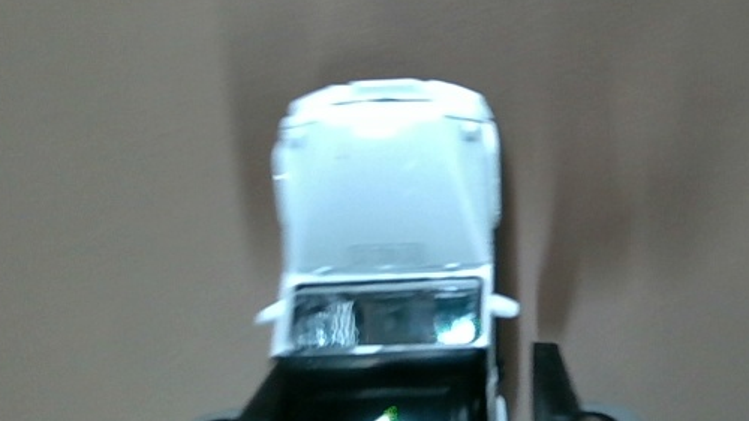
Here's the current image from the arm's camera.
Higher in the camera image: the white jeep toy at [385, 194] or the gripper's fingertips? the white jeep toy at [385, 194]
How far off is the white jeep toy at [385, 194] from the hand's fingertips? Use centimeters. 7 centimeters
